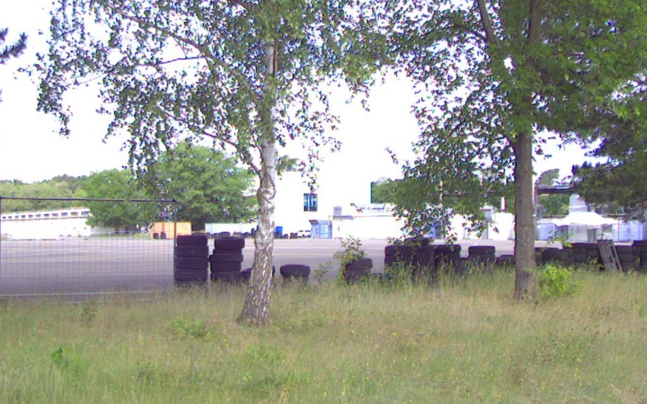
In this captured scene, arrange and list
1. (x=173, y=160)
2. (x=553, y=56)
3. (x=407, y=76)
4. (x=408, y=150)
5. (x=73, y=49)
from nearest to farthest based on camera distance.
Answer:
1. (x=73, y=49)
2. (x=173, y=160)
3. (x=553, y=56)
4. (x=407, y=76)
5. (x=408, y=150)

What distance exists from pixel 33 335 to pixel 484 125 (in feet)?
28.0

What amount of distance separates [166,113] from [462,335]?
4679 mm

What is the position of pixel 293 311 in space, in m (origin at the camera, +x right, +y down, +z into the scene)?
(-0.42, 1.45, 9.73)

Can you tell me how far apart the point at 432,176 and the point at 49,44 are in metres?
7.59

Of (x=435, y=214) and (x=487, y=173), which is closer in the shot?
(x=487, y=173)

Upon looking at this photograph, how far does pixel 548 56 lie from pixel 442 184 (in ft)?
13.4

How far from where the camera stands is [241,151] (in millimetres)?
9335

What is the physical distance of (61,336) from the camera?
22.8ft

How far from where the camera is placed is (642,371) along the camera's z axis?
7117mm

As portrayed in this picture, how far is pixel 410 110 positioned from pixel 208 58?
230 inches

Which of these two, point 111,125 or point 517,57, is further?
point 517,57

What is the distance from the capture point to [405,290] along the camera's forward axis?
1340 centimetres

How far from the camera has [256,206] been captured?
365 inches

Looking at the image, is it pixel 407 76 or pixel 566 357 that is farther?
pixel 407 76

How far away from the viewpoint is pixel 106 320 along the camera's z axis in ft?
28.4

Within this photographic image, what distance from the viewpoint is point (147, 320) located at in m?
8.79

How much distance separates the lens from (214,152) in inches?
345

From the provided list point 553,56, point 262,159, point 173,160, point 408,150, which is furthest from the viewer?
point 408,150

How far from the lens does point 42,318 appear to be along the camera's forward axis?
7838mm

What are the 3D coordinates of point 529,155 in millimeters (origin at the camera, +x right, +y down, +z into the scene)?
(3487, -765, 12912)

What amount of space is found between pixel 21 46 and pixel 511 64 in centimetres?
790

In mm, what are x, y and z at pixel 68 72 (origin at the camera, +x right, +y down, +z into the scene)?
(-3238, -1596, 8628)
